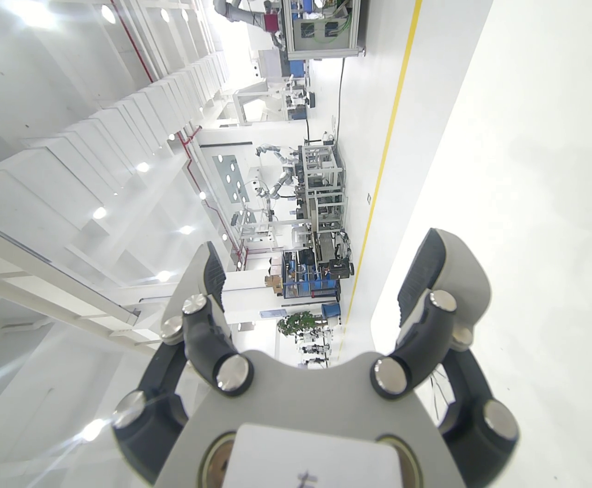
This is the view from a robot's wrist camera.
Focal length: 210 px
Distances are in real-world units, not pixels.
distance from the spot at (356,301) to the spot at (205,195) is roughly 5.21m
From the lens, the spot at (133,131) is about 3.19m away.
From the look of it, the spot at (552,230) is 0.18m from the camera.
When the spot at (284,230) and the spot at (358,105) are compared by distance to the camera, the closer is the spot at (358,105).
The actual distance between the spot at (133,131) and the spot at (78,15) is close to 1.76m.
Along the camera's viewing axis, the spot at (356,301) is 4.06m out.
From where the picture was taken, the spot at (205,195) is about 6.16m away.
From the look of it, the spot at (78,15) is 2.94m from the camera.
